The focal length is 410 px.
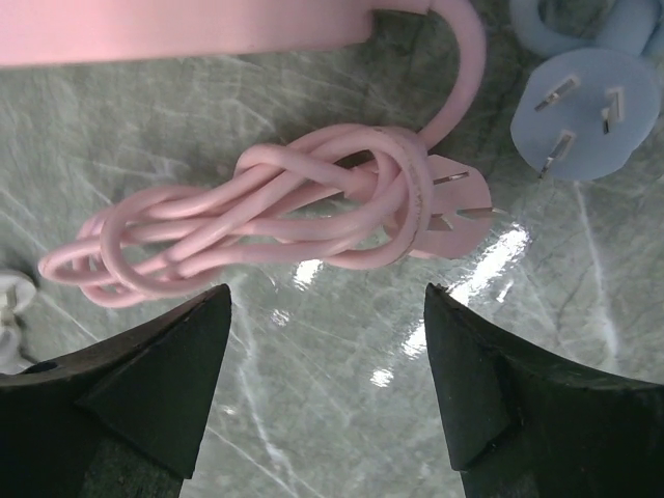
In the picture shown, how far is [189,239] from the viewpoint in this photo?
6.43 inches

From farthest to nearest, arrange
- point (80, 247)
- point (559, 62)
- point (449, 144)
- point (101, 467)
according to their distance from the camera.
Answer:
point (80, 247) → point (449, 144) → point (559, 62) → point (101, 467)

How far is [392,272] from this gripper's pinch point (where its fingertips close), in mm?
46

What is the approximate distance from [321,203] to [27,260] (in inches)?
8.14

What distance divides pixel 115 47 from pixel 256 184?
2.34 inches

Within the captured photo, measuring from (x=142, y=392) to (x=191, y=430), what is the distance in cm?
3.4

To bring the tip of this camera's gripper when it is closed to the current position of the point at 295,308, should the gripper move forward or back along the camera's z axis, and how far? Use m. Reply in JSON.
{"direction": "forward", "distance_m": 0.062}

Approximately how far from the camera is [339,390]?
233mm

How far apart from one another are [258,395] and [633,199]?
0.727 ft

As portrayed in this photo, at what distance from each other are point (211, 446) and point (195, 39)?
0.290 meters

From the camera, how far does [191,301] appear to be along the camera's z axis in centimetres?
12.7

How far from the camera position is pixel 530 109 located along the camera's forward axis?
11.9 centimetres

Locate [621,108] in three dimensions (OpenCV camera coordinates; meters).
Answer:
(0.074, -0.036, 0.106)

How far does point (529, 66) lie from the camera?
0.131 meters

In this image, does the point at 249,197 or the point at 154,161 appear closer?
the point at 249,197

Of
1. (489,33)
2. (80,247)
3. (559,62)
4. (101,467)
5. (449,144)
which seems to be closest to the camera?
(101,467)

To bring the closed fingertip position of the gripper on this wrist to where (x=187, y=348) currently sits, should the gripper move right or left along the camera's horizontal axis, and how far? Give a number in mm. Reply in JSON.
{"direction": "left", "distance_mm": 36}

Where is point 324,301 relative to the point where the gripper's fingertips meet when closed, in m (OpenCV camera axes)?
(-0.003, 0.009, 0.054)

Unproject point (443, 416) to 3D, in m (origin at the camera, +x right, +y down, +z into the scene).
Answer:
(0.031, 0.052, 0.124)

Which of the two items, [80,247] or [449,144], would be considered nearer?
[449,144]

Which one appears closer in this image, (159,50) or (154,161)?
(159,50)

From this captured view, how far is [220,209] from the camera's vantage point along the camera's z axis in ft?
0.524

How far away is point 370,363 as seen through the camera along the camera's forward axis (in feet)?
0.707

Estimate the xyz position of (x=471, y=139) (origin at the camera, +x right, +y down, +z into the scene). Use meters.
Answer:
(0.047, -0.039, 0.147)

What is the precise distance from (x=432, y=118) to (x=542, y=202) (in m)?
0.052

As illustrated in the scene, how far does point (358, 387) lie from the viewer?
0.228 m

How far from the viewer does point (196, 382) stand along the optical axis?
0.116m
